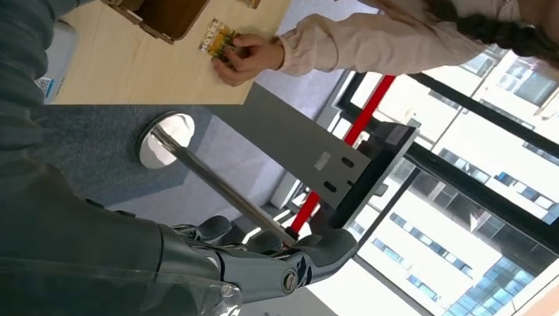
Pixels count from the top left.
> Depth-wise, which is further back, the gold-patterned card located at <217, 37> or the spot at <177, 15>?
The gold-patterned card located at <217, 37>.
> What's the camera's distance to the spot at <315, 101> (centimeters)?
Roughly 325.0 centimeters.
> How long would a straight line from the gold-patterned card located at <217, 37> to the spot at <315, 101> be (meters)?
Roughly 2.791 meters.
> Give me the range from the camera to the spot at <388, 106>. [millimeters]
Roughly 3610 millimeters.
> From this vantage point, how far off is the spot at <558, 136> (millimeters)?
Roughly 2903 millimeters.
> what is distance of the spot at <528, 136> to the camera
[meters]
Roughly 2.913 meters.
